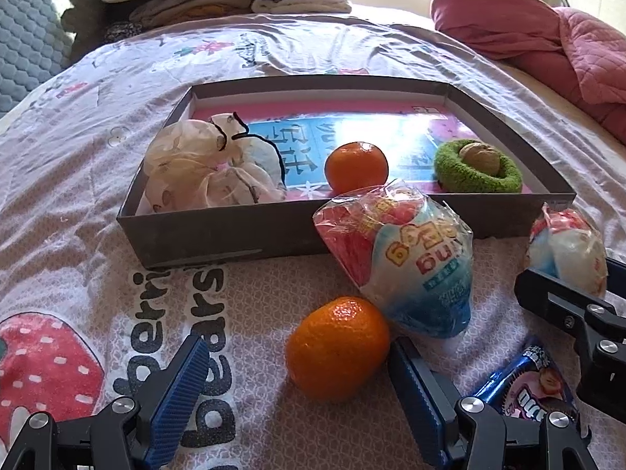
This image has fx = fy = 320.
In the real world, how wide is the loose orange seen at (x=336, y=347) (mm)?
40mm
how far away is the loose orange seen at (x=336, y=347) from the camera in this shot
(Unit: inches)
4.0in
